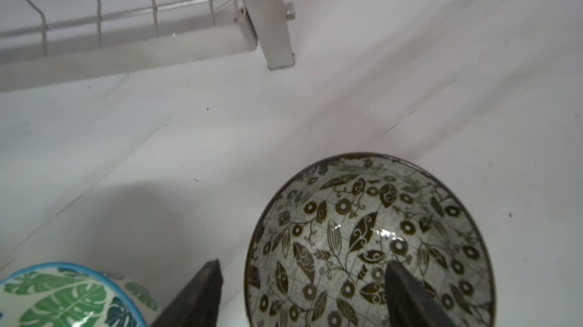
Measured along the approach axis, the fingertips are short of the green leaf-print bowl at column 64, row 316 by 33 mm.
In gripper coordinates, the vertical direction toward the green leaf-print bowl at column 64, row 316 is down.
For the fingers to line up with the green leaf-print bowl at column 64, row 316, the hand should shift 153 mm left.
